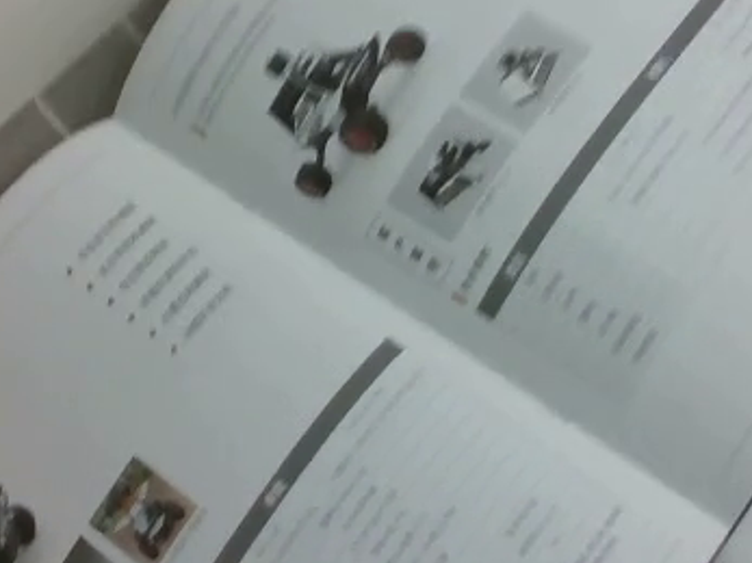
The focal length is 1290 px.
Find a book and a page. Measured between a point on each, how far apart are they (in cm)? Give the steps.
Book: pixel (332, 416), depth ≈ 45.0 cm
Page: pixel (163, 503), depth ≈ 45.3 cm
Gap across the image ≈ 6.6 cm
Depth gap = 45.3 - 45.0 = 0.3 cm
Total distance = √(gap across the image² + depth gap²) = √(6.6² + 0.3²) = 6.6 cm
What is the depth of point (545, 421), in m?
0.450
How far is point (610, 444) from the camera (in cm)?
44.4
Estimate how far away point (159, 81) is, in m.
0.517
